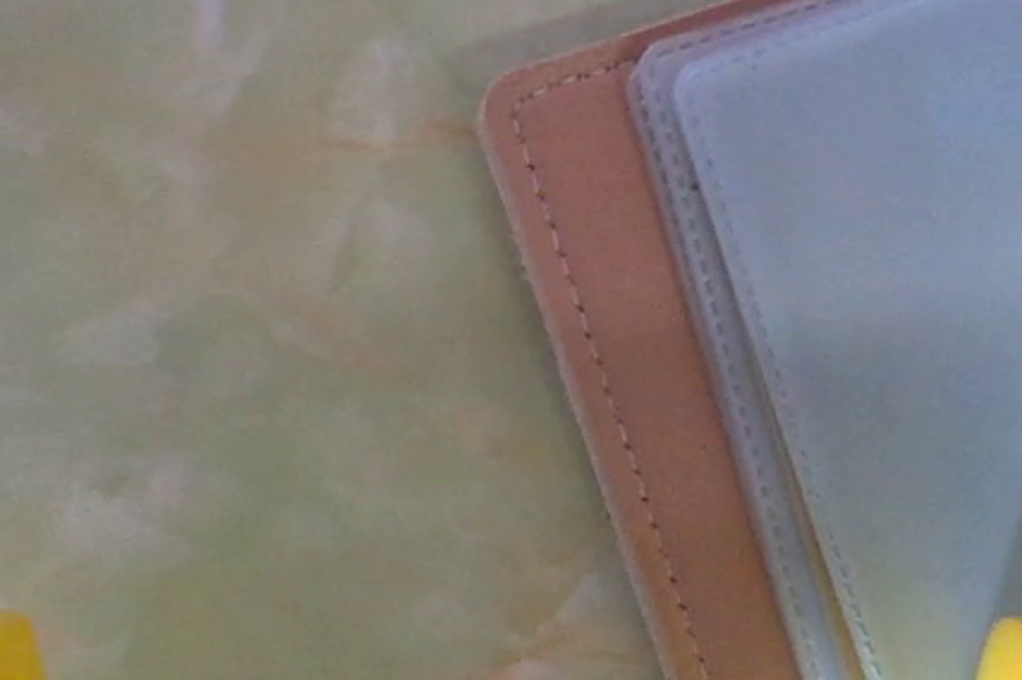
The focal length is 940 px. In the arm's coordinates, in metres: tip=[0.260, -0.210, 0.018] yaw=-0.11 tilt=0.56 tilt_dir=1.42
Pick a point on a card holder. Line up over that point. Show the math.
Card holder: at (960, 180)
Where the gripper would land: (505, 590)
Offset right in the picture ≈ 0.048 m
Offset up in the picture ≈ 0.043 m
Picture right, in the arm's axes = (cos(yaw), sin(yaw)) = (cos(-0.11), sin(-0.11)) = (0.994, -0.110)
Picture up, in the arm's axes = (-sin(yaw), cos(yaw)) = (0.110, 0.994)
Move = offset right × picture right + offset up × picture up = 0.048 × (0.994, -0.110) + 0.043 × (0.110, 0.994) = (0.052, 0.037) m
Goal = tip + move = (0.260, -0.210) + (0.052, 0.037) = (0.312, -0.173) m
Length of the move = √(0.052² + 0.037²) = 0.064 m
Lined up to begin with (within 0.02 m)? 0.064 ≥ 0.02, so no
